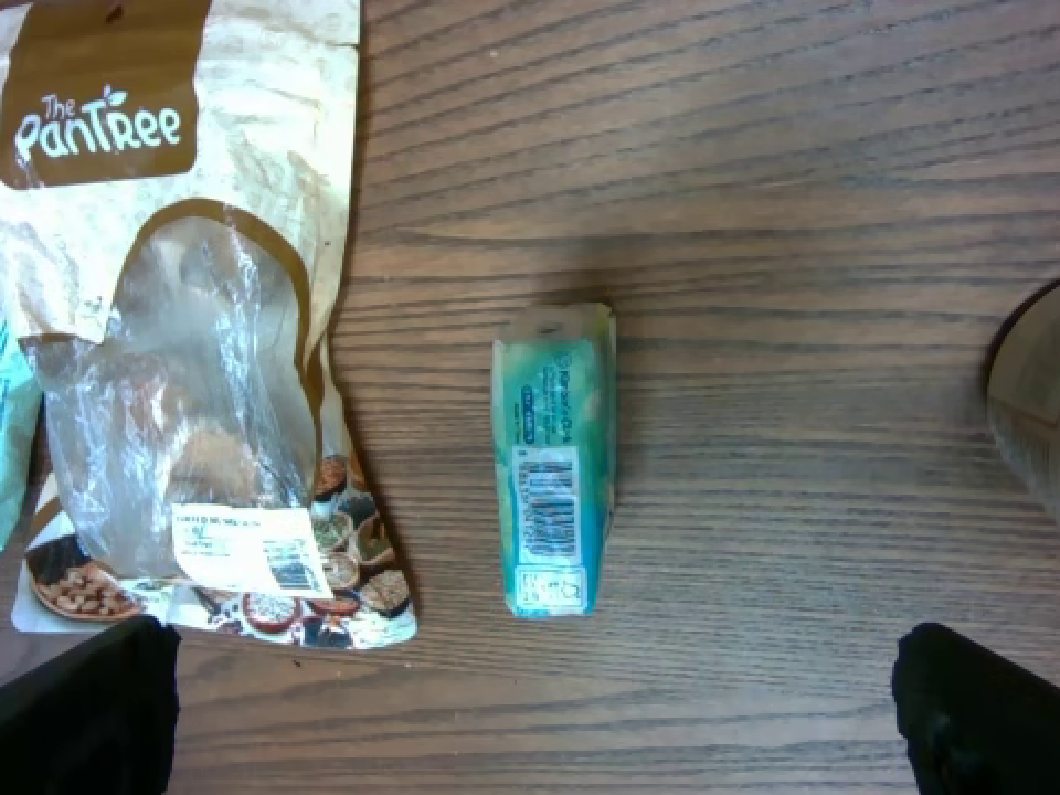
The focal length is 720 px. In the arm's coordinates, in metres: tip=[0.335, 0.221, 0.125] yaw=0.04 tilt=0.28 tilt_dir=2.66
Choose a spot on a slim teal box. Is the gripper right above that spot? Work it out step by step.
Slim teal box: at (555, 464)
Going straight down, the gripper lands at: (660, 388)
Gap right in the picture ~ -0.019 m
Gap up in the picture ~ -0.006 m
Picture right, in the arm's axes = (cos(yaw), sin(yaw)) = (cos(0.04), sin(0.04)) = (0.999, 0.040)
Picture up, in the arm's axes = (-sin(yaw), cos(yaw)) = (-0.040, 0.999)
Move = gap right * picture right + gap up * picture up = -0.019 * (0.999, 0.040) + (-0.006) * (-0.040, 0.999) = (-0.019, -0.007) m
Target = tip + move = (0.335, 0.221) + (-0.019, -0.007) = (0.316, 0.214) m
Length of the move = sqrt((-0.019)**2 + (-0.007)**2) = 0.02025 m
Lined up (within 0.02 m)? 0.02025 >= 0.02, so no
